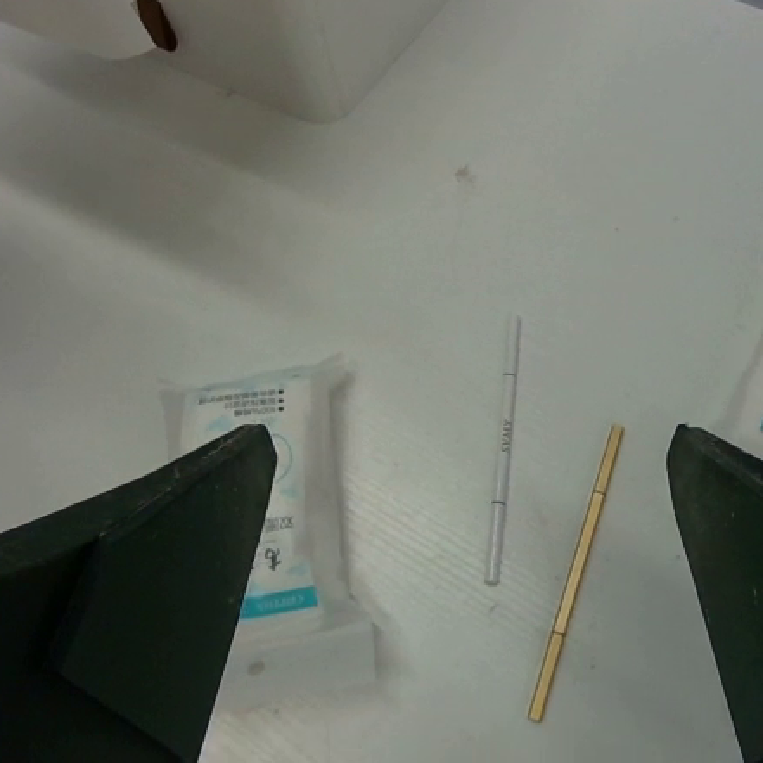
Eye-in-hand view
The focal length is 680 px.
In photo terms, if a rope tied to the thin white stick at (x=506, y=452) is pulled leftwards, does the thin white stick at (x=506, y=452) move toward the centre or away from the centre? toward the centre
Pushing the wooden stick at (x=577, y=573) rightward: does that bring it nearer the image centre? no
